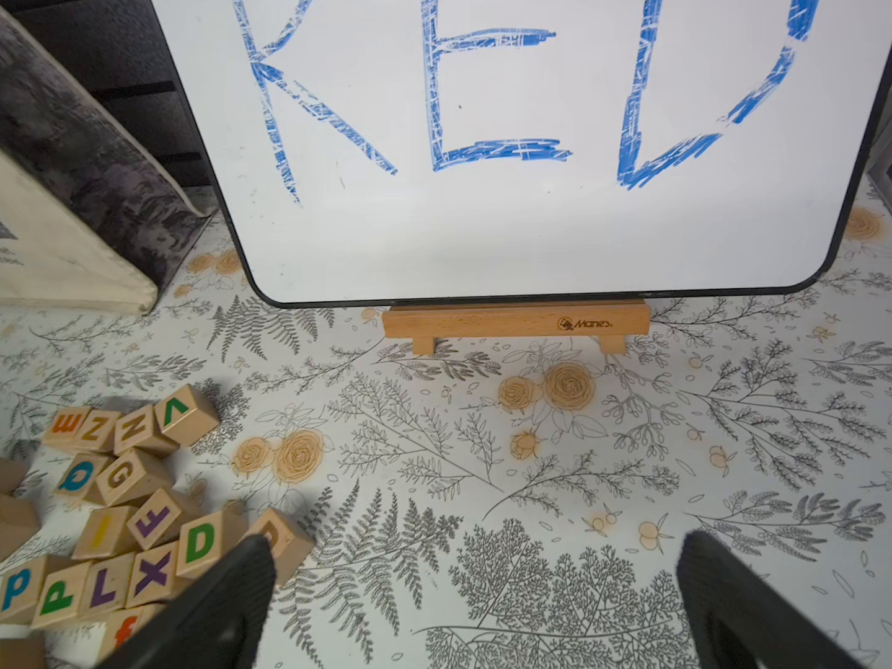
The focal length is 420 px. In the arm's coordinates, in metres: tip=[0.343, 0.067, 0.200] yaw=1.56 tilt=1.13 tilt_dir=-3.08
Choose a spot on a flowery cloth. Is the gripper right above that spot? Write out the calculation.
Flowery cloth: pixel (499, 479)
Spot straight below the gripper: (522, 625)
Offset right in the picture ≈ -0.009 m
Offset up in the picture ≈ 0.078 m
Picture right, in the arm's axes = (cos(yaw), sin(yaw)) = (cos(1.56), sin(1.56)) = (0.011, 1.000)
Picture up, in the arm's axes = (-sin(yaw), cos(yaw)) = (-1.000, 0.011)
Move = offset right · picture right + offset up · picture up = -0.009 · (0.011, 1.000) + 0.078 · (-1.000, 0.011) = (-0.078, -0.008) m
Target = tip + move = (0.343, 0.067) + (-0.078, -0.008) = (0.265, 0.059) m
Distance to move = √((-0.078)² + (-0.008)²) = 0.078 m
Lined up (within 0.02 m)? 0.078 ≥ 0.02, so no
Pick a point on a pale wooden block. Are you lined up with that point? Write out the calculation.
Pale wooden block: pixel (20, 588)
Spot straight below the gripper: (522, 625)
Offset right in the picture ≈ -0.320 m
Offset up in the picture ≈ 0.018 m
Picture right, in the arm's axes = (cos(yaw), sin(yaw)) = (cos(1.56), sin(1.56)) = (0.011, 1.000)
Picture up, in the arm's axes = (-sin(yaw), cos(yaw)) = (-1.000, 0.011)
Move = offset right · picture right + offset up · picture up = -0.320 · (0.011, 1.000) + 0.018 · (-1.000, 0.011) = (-0.022, -0.320) m
Target = tip + move = (0.343, 0.067) + (-0.022, -0.320) = (0.321, -0.253) m
Distance to move = √((-0.022)² + (-0.320)²) = 0.321 m
Lined up (within 0.02 m)? 0.321 ≥ 0.02, so no
